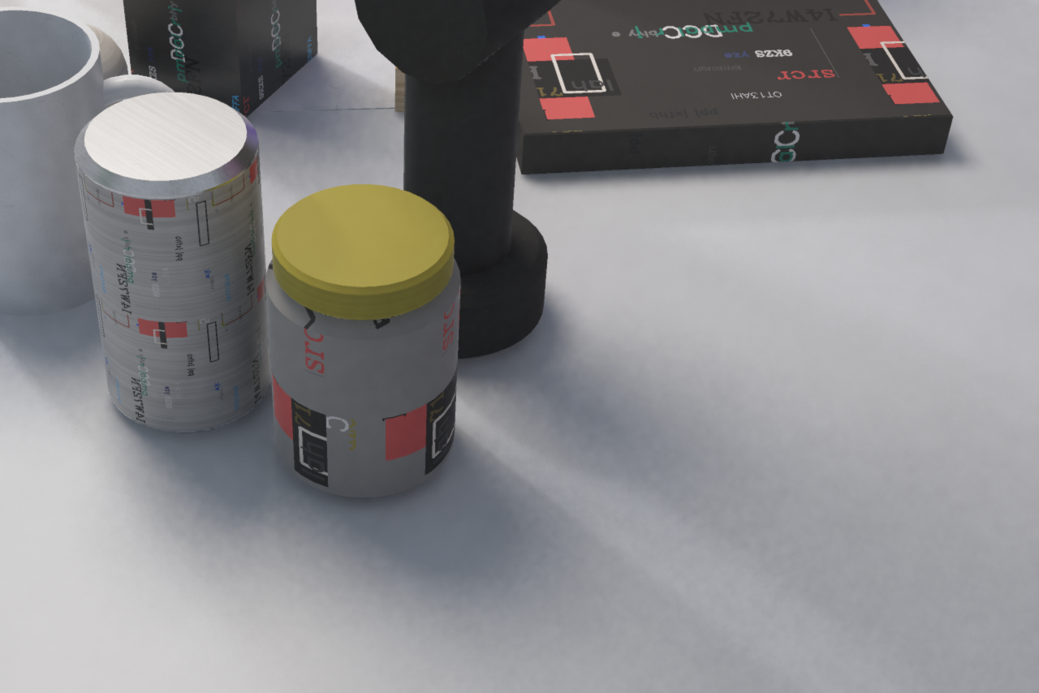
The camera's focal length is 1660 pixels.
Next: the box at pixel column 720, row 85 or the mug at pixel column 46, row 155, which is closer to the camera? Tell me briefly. The mug is nearer.
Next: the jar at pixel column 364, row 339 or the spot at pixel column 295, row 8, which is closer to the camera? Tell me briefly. The jar at pixel column 364, row 339 is nearer.
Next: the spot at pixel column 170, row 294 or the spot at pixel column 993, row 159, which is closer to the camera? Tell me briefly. The spot at pixel column 170, row 294 is nearer.
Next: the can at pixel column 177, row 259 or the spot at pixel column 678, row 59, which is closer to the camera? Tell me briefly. The can at pixel column 177, row 259 is nearer.
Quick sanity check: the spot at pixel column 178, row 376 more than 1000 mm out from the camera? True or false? False.
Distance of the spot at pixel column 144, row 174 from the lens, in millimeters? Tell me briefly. It's roughly 582 mm from the lens.
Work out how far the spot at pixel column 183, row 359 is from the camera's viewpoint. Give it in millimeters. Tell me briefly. It's 629 mm away.
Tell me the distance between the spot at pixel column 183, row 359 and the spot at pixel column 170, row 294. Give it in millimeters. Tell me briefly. About 31 mm apart.
